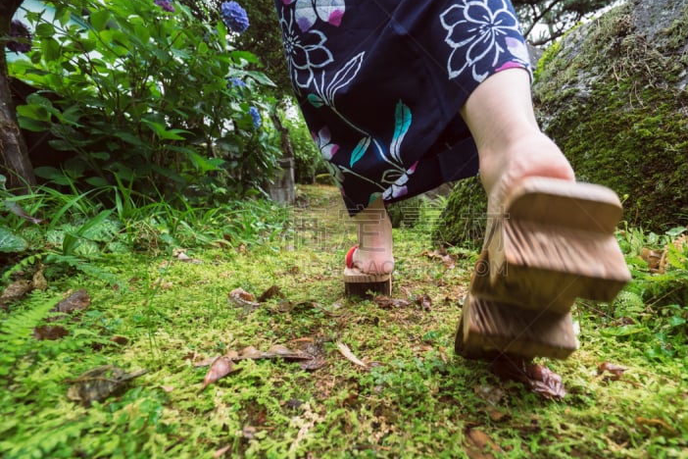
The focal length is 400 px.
- width of the fallen dry leaf at pixel [100, 383] (millimetres): 32
- depth to the fallen dry leaf at pixel [100, 383] (millimetres): 400
